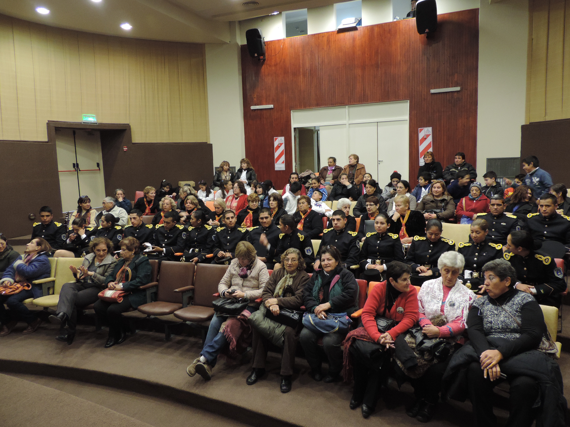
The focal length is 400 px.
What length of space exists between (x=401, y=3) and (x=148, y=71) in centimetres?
554

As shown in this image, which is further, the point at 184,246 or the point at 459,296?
the point at 184,246

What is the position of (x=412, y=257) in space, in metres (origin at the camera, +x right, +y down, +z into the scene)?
(1.24, 0.42, 3.86)

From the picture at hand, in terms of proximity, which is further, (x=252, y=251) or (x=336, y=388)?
(x=252, y=251)

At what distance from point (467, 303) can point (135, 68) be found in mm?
8386

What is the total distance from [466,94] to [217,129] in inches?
214

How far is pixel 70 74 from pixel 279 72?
424 cm

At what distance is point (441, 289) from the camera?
2756 millimetres

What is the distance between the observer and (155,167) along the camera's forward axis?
903 cm

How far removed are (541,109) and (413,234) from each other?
435 centimetres

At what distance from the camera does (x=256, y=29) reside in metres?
8.66

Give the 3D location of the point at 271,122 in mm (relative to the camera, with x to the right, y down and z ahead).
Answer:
(-310, -2093, 9164)

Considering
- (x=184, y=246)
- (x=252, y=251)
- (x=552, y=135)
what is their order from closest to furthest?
(x=252, y=251)
(x=184, y=246)
(x=552, y=135)

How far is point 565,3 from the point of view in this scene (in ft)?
20.8

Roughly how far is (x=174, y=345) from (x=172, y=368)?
0.47 m

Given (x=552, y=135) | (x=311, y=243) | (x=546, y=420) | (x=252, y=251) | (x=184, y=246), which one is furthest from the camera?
(x=552, y=135)

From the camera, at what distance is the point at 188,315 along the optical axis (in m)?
3.47

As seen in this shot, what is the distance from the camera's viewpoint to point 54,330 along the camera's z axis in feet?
14.0

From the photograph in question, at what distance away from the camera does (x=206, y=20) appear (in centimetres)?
827

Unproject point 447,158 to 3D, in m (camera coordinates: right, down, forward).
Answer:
(3.20, -1.08, 7.88)

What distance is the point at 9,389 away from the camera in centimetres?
280

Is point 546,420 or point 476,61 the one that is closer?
point 546,420

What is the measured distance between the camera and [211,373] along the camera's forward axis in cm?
316
